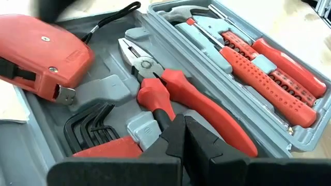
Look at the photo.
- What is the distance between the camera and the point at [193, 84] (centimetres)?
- approximately 15.5cm
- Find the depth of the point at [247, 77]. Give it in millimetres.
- approximately 157mm
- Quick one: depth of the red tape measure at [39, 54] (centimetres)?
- approximately 11.4cm
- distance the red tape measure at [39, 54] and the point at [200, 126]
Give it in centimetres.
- approximately 11.8cm
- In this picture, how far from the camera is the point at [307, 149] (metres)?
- approximately 0.119m
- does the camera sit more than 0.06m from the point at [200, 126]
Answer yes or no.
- yes
